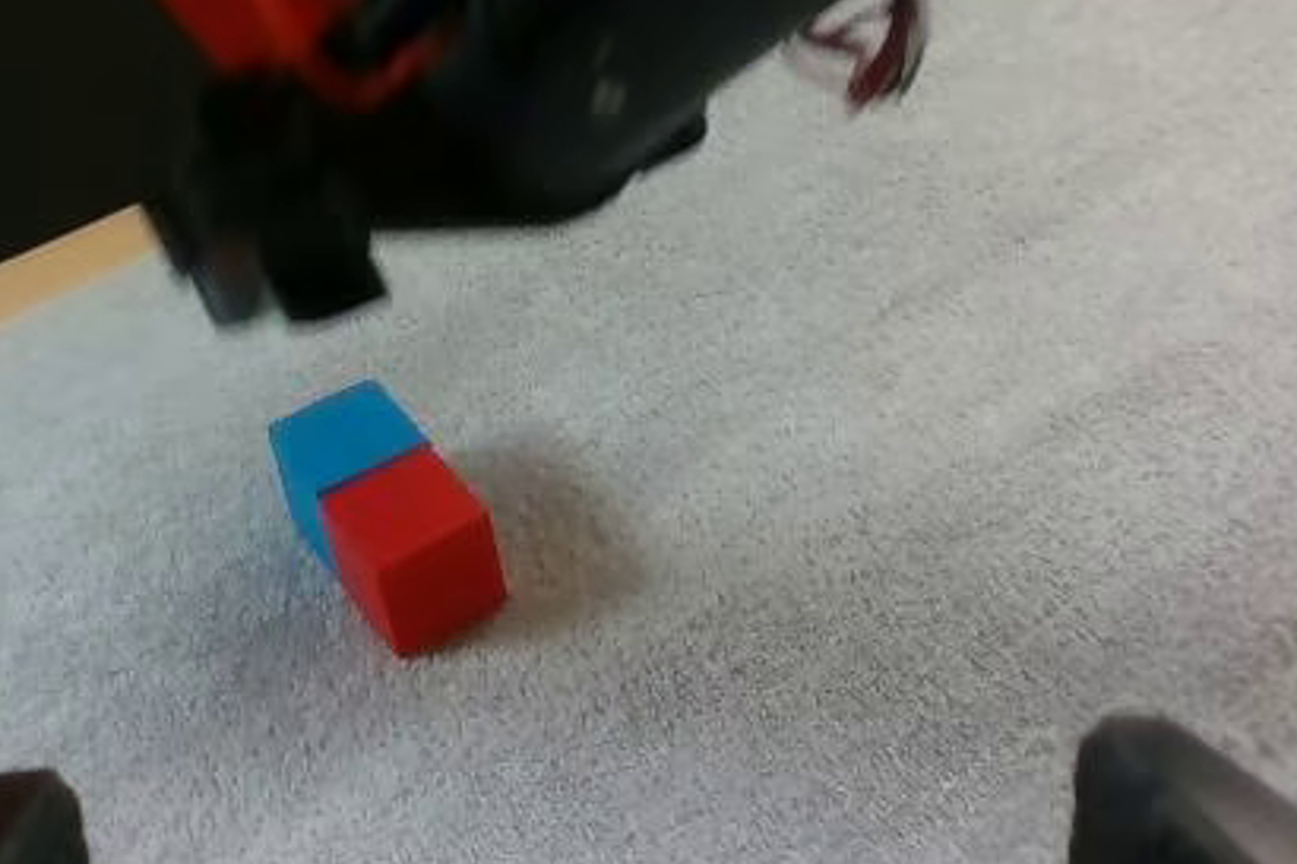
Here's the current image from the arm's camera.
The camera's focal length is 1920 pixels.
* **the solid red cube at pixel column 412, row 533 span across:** 5.0cm.
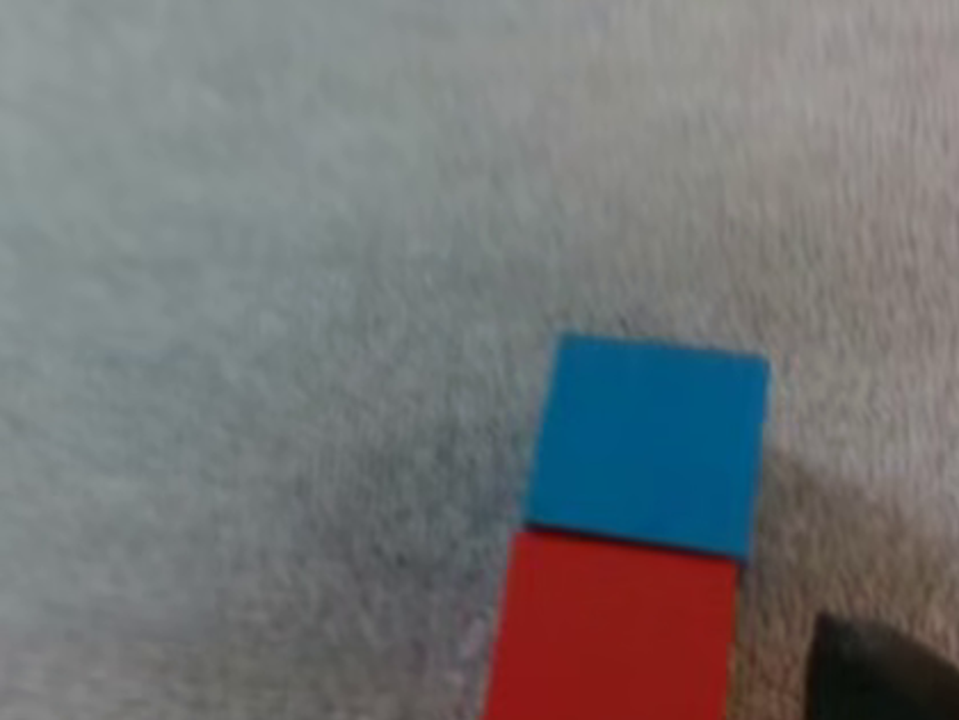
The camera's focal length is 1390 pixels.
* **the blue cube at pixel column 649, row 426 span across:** 3.9cm.
